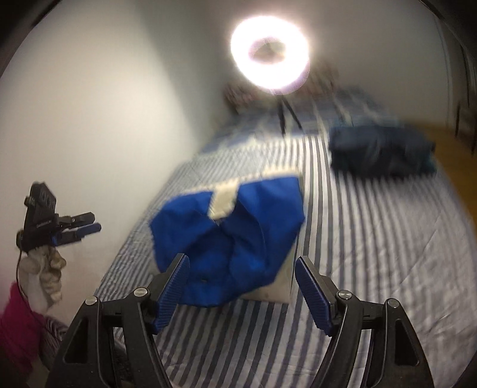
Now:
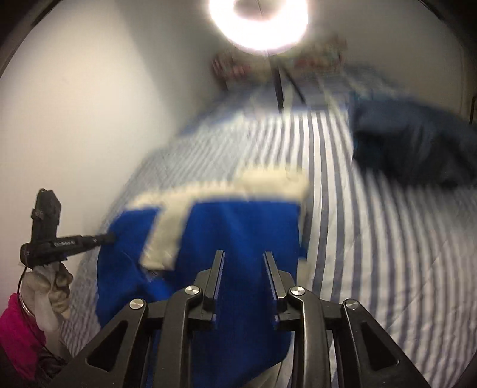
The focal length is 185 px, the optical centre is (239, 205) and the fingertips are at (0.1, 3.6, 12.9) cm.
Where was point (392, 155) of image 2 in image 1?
[352, 162]
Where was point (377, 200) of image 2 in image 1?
[344, 189]
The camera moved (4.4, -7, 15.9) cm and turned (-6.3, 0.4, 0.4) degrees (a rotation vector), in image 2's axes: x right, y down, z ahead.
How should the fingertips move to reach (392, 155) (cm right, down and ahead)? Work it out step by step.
Same point in image 1: (352, 162)
Lens distortion: too large to triangulate
Estimated depth ≈ 18.7 cm
Right of the camera ≈ 21.8 cm
Down from the camera ≈ -7.1 cm
From the fingertips = (right, down, depth) − fingertips = (21.8, -7.1, 18.7) − (0.1, 3.6, 12.9) = (21.7, -10.7, 5.8) cm
Between the fingers? no
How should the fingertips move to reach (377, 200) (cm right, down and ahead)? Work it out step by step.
Same point in image 1: (344, 189)
Lens distortion: too large to triangulate
Estimated depth ≈ 19.4 cm
Right of the camera ≈ 18.3 cm
Down from the camera ≈ -0.8 cm
From the fingertips = (right, down, depth) − fingertips = (18.3, -0.8, 19.4) − (0.1, 3.6, 12.9) = (18.2, -4.4, 6.5) cm
Between the fingers? no
